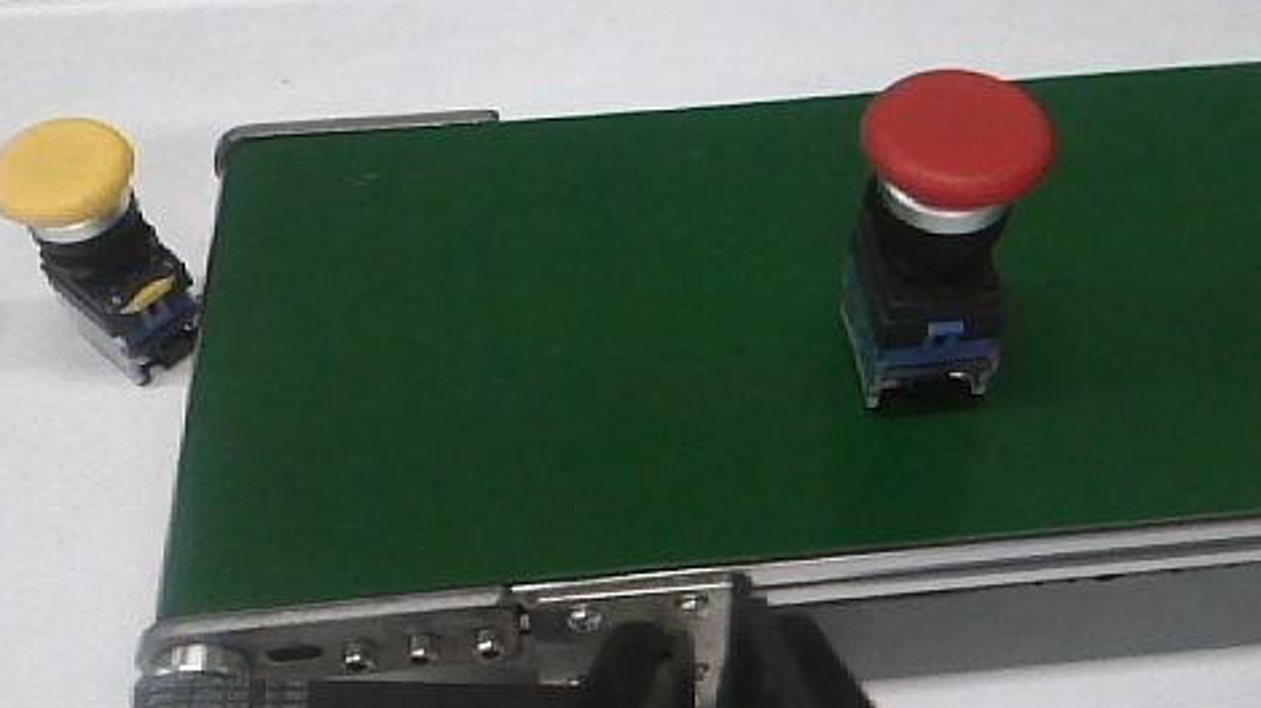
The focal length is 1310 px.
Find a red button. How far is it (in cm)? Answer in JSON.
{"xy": [961, 140], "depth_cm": 26.4}
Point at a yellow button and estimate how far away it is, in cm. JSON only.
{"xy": [63, 175], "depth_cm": 35.8}
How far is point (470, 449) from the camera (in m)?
0.314
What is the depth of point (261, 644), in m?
0.289
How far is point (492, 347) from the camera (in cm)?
33.3
